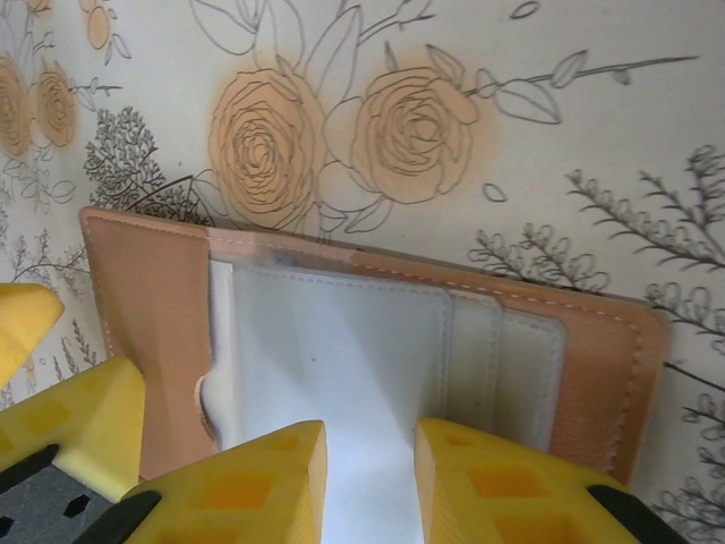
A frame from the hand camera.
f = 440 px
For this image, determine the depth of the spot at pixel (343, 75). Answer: Roughly 9.3 centimeters
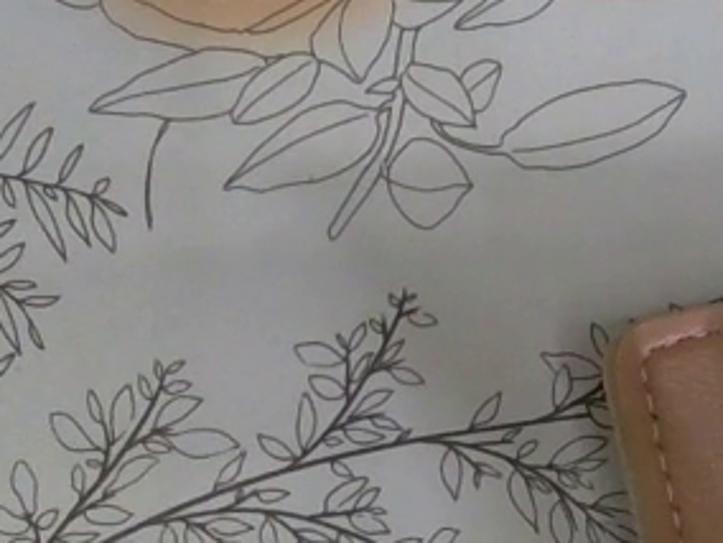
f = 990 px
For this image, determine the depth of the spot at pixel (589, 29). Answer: Roughly 11.1 centimeters
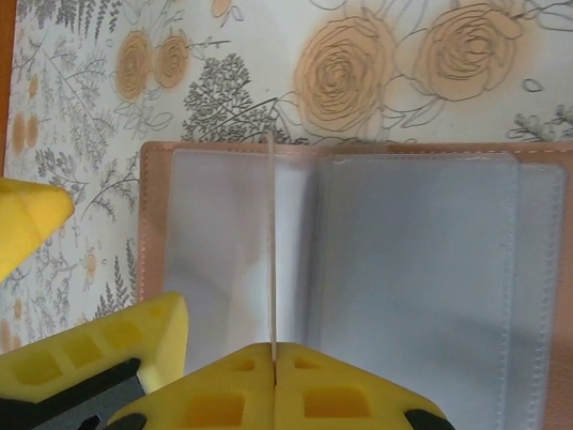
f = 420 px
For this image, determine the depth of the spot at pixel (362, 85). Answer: Roughly 13.6 centimeters
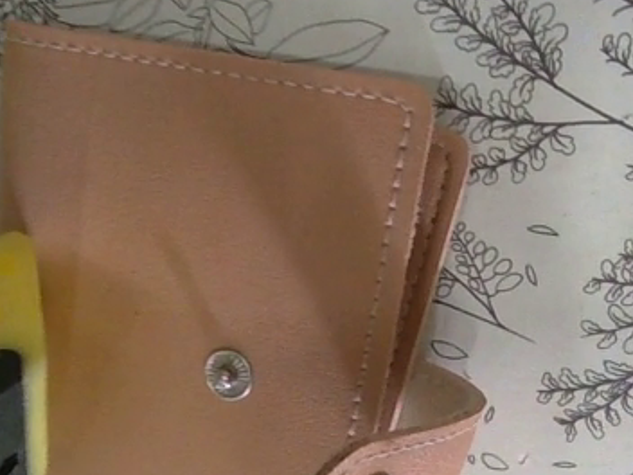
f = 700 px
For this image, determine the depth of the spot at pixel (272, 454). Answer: Roughly 12.2 centimeters
